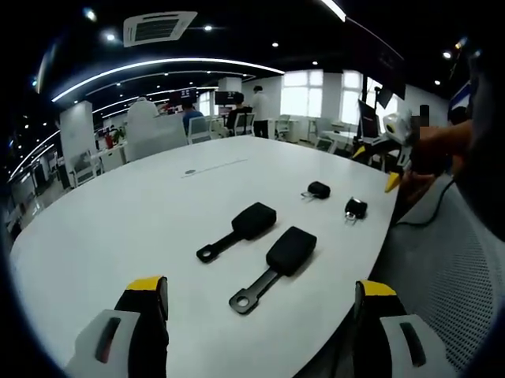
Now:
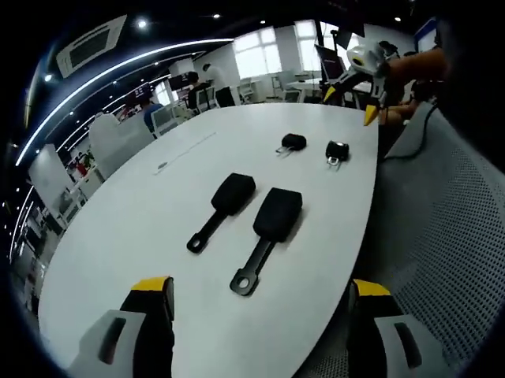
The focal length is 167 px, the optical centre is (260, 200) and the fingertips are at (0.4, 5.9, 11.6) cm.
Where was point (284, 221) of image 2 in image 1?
[295, 258]
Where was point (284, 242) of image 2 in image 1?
[290, 277]
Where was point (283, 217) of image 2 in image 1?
[295, 254]
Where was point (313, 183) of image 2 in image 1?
[329, 231]
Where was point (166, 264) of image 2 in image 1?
[170, 265]
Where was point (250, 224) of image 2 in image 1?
[263, 252]
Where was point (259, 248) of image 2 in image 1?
[266, 276]
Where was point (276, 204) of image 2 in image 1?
[292, 241]
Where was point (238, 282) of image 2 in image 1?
[238, 300]
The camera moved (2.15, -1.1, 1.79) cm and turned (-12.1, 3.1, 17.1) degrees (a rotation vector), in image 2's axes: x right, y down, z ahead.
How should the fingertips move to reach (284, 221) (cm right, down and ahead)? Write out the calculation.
In image 1: (295, 258)
Lens distortion: too large to triangulate
Estimated depth ≈ 21.0 cm
Right of the camera ≈ 3.1 cm
Down from the camera ≈ 2.8 cm
From the fingertips = (right, down, depth) − fingertips = (3.1, 2.8, 21.0) − (0.4, 5.9, 11.6) = (2.7, -3.1, 9.4) cm
Between the fingers? no
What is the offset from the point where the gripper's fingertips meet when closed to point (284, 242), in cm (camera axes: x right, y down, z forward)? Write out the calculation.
In image 1: (290, 277)
Lens distortion: too large to triangulate
Estimated depth ≈ 21.5 cm
Right of the camera ≈ 3.2 cm
Down from the camera ≈ 5.7 cm
From the fingertips = (right, down, depth) − fingertips = (3.2, 5.7, 21.5) − (0.4, 5.9, 11.6) = (2.8, -0.2, 9.9) cm
Between the fingers? no
